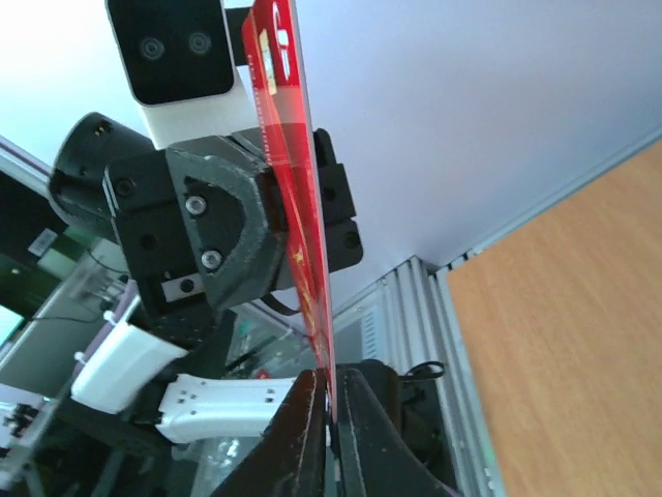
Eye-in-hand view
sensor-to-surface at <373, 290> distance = 28.9 inches.
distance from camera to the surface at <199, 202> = 5.8 inches.
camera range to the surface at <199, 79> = 6.5 inches.
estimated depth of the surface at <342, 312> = 30.2 inches.
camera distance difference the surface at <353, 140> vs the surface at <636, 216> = 4.8 inches.
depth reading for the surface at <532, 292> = 19.4 inches.
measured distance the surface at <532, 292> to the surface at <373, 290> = 11.6 inches.
